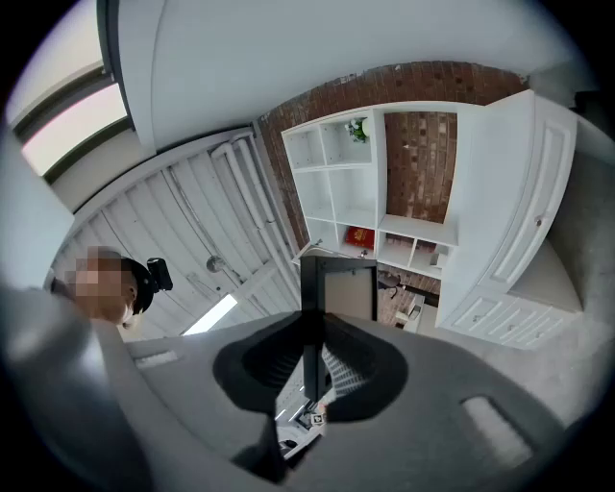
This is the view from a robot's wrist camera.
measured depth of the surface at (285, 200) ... 1.89 metres
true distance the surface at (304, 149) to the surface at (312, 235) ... 0.81 metres
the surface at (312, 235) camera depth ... 1.48 metres
